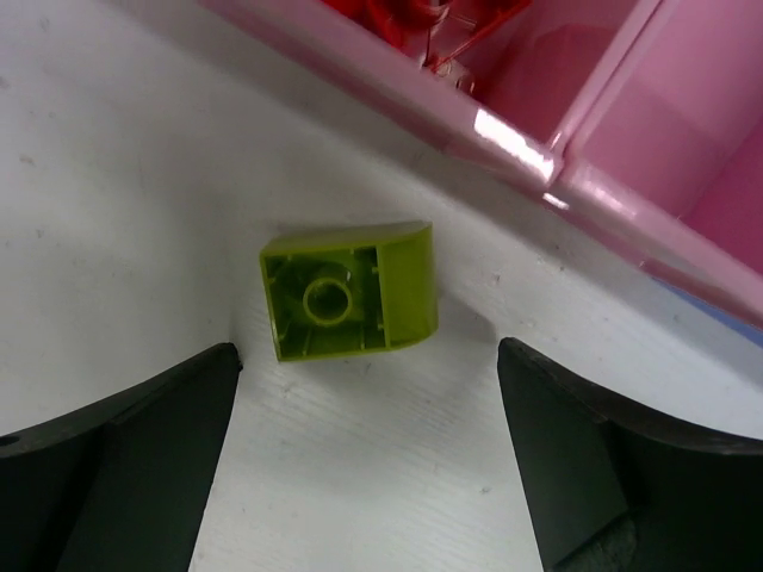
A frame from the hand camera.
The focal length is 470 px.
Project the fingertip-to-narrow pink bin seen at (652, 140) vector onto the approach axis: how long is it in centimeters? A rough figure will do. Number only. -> 4
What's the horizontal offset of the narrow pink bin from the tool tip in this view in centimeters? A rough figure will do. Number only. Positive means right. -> 8
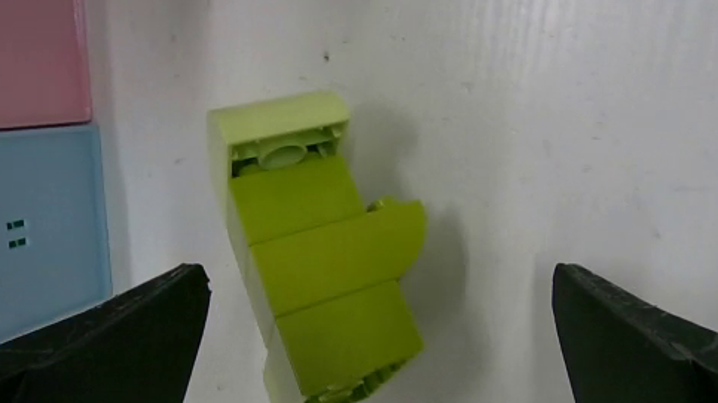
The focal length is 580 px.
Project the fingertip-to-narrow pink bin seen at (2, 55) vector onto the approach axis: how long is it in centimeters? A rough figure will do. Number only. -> 8
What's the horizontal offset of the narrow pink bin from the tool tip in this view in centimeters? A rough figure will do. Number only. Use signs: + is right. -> -13
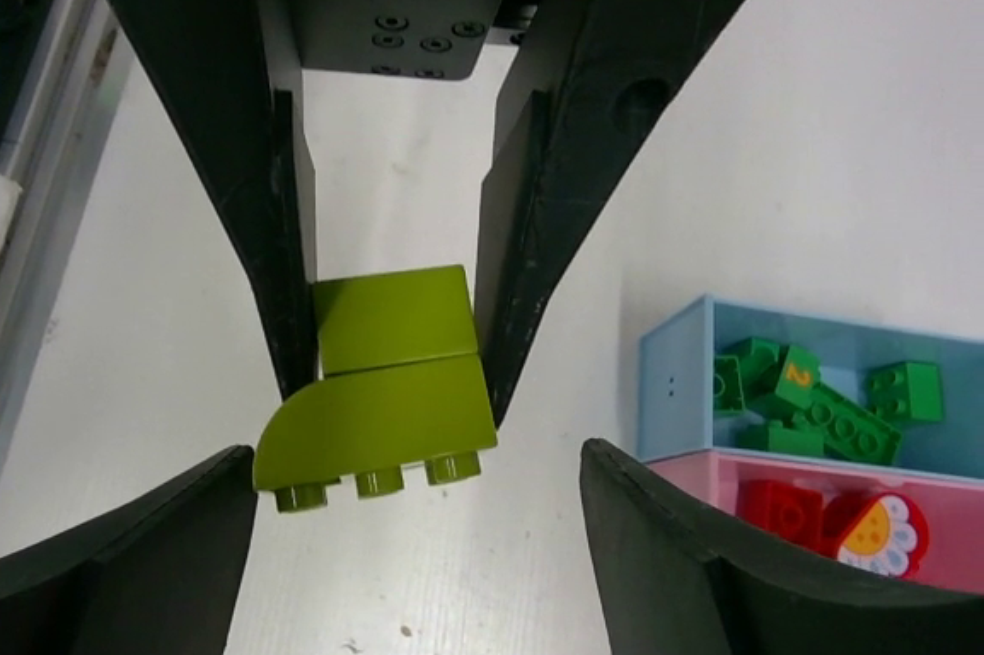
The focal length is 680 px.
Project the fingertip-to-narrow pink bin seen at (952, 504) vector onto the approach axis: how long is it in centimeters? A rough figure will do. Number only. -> 9
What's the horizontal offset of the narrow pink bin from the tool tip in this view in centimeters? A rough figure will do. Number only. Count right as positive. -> 27
